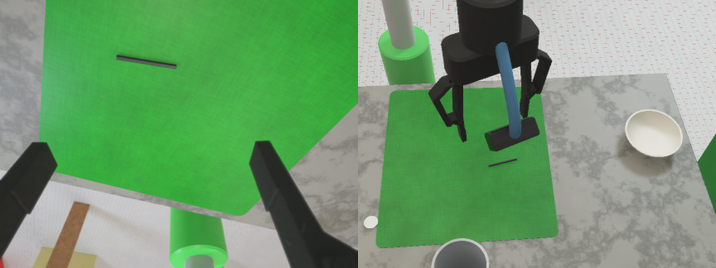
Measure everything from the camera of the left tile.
Estimate the distance between the camera and the spot at (x=71, y=103). Give it in cm.
=> 19.3 centimeters
Judging by depth only, is the spot at (x=74, y=155) nearer to the viewer than the spot at (x=62, y=256)? (yes/no)
=> Yes
From the camera's viewpoint, is the spot at (x=336, y=190) closer in than the spot at (x=182, y=91)? (yes/no)
=> No
Determine the distance from the spot at (x=74, y=155) to the spot at (x=182, y=91). Give it in cm.
=> 13.2 centimeters
